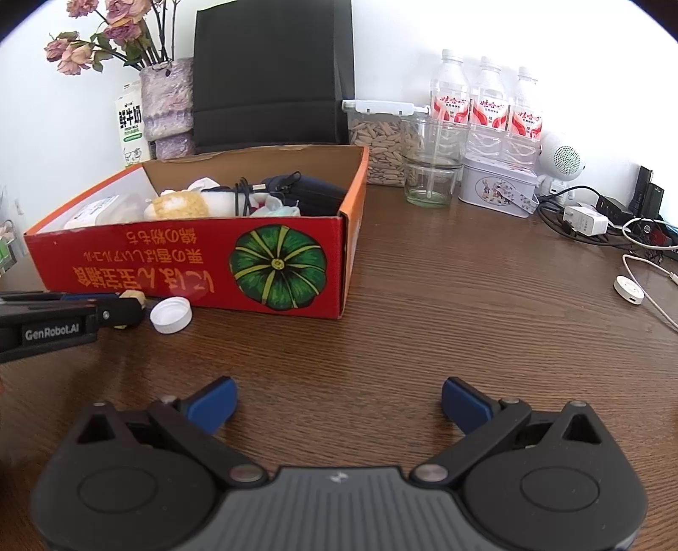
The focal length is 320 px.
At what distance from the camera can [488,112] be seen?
0.372 meters

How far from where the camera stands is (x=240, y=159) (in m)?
0.355

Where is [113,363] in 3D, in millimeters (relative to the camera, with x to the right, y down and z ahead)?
(-151, 38, 168)

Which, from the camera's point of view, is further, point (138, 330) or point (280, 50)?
point (280, 50)

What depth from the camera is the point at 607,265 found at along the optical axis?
11.10 inches

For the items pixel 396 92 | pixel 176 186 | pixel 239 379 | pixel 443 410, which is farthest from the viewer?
pixel 396 92

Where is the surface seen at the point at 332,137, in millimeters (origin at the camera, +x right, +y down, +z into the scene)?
(-11, -239, 401)

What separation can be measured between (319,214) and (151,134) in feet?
1.481

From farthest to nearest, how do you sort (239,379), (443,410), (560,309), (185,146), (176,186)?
(185,146) → (176,186) → (560,309) → (239,379) → (443,410)

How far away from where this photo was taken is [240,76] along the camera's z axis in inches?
14.70

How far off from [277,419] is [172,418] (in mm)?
79

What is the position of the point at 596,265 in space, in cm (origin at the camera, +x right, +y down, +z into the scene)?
(30.2, -4.7, 27.8)

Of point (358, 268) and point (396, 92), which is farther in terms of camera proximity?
point (396, 92)

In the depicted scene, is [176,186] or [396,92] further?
[396,92]

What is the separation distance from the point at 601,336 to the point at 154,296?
1.168ft

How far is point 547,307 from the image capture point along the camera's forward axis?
21.6 cm

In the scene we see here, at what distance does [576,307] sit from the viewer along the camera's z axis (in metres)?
0.216

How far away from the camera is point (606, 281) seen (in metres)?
0.253

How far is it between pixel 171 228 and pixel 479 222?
0.325m

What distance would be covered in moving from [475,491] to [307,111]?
1.528 feet

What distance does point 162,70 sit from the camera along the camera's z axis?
0.363 meters

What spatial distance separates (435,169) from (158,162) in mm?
381

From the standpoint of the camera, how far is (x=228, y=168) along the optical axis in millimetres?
364
